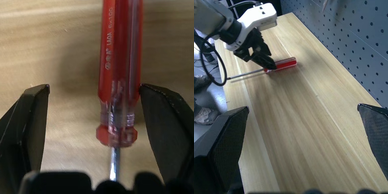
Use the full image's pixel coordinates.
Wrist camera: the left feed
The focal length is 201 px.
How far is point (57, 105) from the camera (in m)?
0.129
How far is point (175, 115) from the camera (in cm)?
7.1
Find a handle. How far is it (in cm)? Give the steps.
Pixel: (121, 68)
Edges: (100, 65), (140, 67)
Size in the image = sqrt((140 - 100)^2 + (67 - 65)^2) = 40 px
Real size: about 2.2 cm
Depth = focal length * real size / size in the image = 201 * 2.2 / 40 = 11.1 cm
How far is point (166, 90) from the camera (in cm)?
9.0
